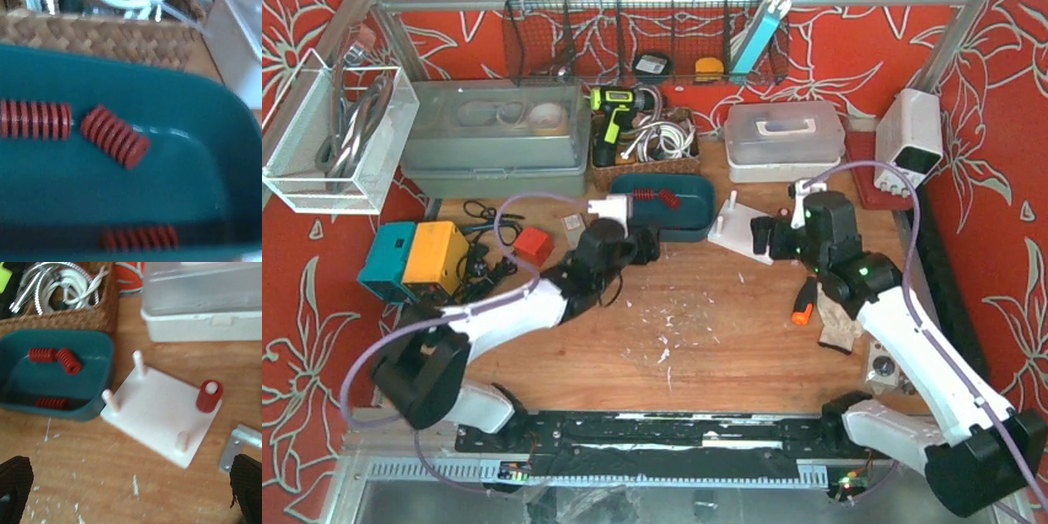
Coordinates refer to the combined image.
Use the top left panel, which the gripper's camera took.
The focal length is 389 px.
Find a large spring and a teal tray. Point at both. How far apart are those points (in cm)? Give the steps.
Large spring: at (114, 136), depth ≈ 30.8 cm
Teal tray: at (82, 67), depth ≈ 29.5 cm
Gap in the image plane ≈ 5.6 cm
Depth gap = 30.8 − 29.5 = 1.3 cm
Straight-line distance = √(gap in the image plane² + depth gap²) = √(5.6² + 1.3²) = 5.7 cm
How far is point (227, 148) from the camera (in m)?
0.34
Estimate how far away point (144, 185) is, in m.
0.32
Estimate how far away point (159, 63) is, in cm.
34.3
